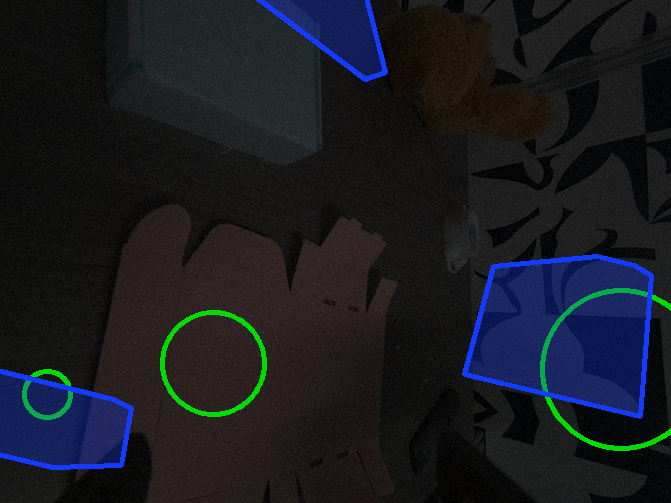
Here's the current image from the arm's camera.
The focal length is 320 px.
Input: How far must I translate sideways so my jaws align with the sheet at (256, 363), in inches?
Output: 1.0 to the left
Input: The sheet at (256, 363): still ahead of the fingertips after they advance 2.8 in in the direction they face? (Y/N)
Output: Y
